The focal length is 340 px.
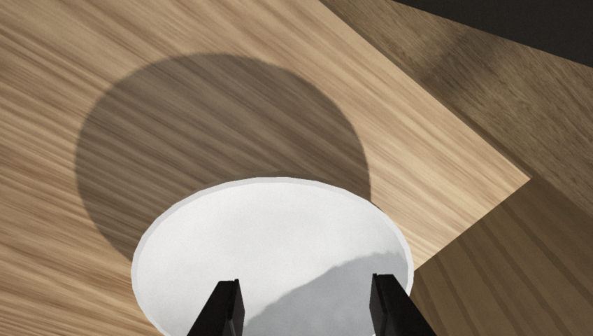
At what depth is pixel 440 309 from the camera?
0.576 metres

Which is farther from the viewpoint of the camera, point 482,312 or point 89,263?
point 482,312

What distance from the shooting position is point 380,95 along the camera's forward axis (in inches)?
6.80

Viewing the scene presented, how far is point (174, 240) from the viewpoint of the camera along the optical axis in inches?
7.71

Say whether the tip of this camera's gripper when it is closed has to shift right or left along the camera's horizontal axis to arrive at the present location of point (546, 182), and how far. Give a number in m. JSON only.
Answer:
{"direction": "right", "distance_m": 0.394}

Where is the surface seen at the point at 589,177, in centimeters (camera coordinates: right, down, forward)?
(105.6, 3.2, 121.3)

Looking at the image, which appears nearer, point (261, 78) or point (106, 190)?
point (261, 78)

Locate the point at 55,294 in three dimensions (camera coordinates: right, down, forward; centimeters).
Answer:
(-17.2, 9.0, 24.0)

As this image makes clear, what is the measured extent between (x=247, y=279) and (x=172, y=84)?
13.9cm

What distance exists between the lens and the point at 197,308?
224 millimetres

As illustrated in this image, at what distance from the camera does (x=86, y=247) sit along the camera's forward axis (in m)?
0.219

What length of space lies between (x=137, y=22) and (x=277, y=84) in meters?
0.068

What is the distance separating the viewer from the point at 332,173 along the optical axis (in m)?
0.196

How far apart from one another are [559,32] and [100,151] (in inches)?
11.15

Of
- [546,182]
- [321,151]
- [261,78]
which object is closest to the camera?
[261,78]

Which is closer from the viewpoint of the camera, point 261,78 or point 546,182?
point 261,78

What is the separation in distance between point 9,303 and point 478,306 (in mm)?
578

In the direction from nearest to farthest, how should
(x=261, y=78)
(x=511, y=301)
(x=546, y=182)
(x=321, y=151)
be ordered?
(x=261, y=78) → (x=321, y=151) → (x=511, y=301) → (x=546, y=182)

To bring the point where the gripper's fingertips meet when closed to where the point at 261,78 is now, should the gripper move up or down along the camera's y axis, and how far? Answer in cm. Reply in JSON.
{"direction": "up", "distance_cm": 8.7}

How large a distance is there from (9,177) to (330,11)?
196mm

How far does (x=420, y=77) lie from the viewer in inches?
39.27

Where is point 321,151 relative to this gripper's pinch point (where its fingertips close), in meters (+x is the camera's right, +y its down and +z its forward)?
(0.011, -0.052, 0.072)

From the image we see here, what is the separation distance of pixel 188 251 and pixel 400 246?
0.416 feet

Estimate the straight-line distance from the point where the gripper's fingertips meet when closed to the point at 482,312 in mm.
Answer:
518

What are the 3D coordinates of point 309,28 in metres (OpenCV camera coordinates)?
(0.006, -0.064, 0.155)

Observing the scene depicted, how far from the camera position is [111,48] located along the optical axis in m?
0.156

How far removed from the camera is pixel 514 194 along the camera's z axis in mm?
569
